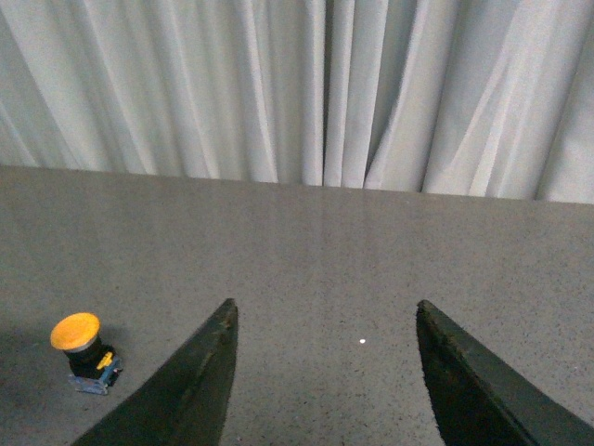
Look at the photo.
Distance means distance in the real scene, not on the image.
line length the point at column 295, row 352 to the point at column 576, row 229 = 46.8 centimeters.
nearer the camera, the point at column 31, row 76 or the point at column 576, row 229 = The point at column 576, row 229.
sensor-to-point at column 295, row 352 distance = 37.5 centimeters.
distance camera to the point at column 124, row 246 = 54.0 centimeters.
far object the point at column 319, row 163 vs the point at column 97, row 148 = The point at column 97, row 148.
